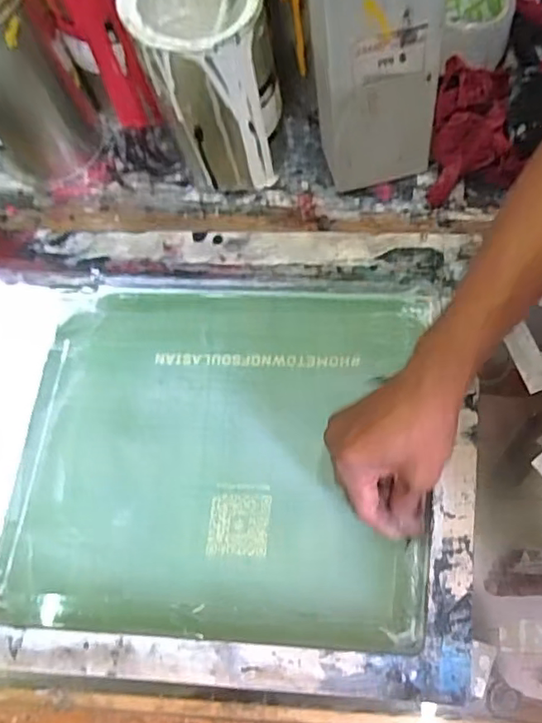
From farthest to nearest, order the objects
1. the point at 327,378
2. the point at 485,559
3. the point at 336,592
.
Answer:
the point at 485,559
the point at 327,378
the point at 336,592

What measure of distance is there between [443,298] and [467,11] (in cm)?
37.9

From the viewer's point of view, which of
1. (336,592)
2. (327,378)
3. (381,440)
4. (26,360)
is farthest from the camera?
(26,360)

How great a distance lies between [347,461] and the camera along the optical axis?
1.219 ft

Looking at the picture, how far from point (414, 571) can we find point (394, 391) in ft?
0.46

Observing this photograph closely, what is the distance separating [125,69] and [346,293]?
291 millimetres

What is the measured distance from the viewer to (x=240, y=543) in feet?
1.49

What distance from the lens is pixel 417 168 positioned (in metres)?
0.61

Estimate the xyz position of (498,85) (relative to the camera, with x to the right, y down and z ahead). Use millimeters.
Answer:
(226, -252, 610)

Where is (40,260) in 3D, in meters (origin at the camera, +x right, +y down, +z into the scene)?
(-0.184, -0.070, 0.577)

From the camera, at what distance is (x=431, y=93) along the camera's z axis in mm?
550

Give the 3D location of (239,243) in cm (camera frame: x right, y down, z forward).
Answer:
(-1.8, -8.6, 53.3)

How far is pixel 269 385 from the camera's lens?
51.0cm

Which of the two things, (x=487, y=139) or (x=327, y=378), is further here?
(x=487, y=139)

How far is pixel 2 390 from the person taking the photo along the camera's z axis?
58.1 centimetres

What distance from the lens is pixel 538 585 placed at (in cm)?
104.4

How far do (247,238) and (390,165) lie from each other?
0.17 meters

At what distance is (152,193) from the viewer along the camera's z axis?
65.1cm

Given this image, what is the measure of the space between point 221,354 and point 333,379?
0.10 meters

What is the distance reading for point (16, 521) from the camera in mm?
505

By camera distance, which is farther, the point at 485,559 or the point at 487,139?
the point at 485,559

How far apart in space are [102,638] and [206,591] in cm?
7.9
